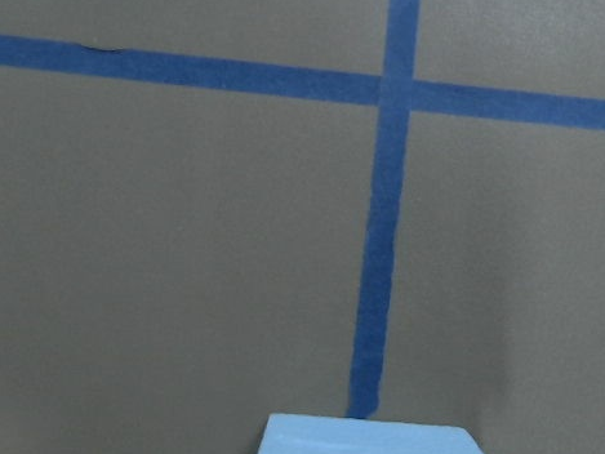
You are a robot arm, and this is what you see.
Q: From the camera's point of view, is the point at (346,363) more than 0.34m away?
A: no
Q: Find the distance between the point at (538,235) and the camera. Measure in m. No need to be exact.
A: 0.18m
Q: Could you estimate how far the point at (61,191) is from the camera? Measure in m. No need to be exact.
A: 0.19m
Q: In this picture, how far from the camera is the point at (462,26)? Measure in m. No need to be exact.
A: 0.19m
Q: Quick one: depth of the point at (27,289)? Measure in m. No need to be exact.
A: 0.19m
